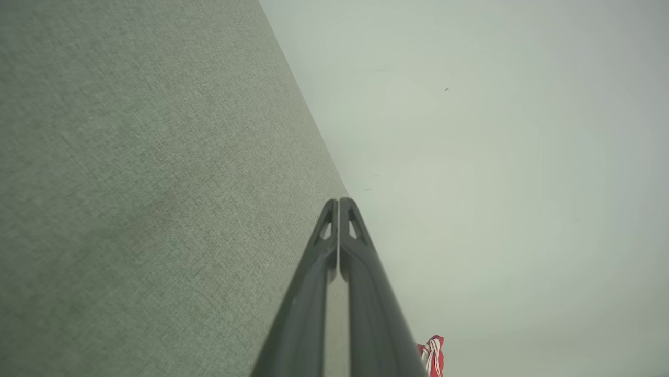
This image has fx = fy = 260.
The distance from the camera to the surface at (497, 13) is 18.4in.
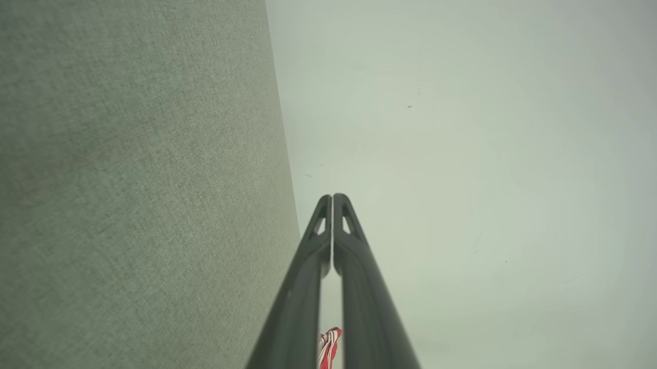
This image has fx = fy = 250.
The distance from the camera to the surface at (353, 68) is 16.4in.
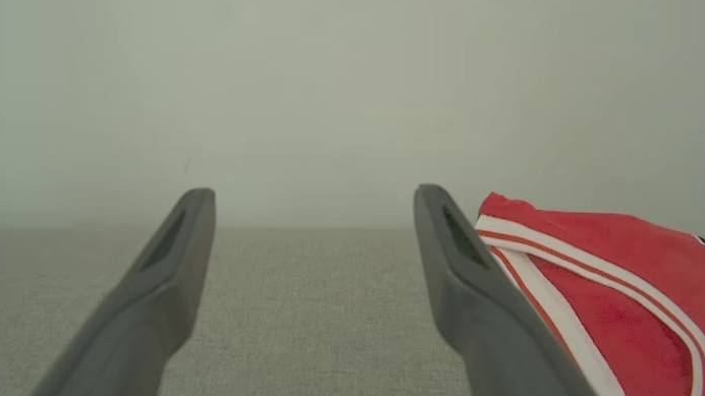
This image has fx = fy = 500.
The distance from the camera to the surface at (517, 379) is 2.8in.
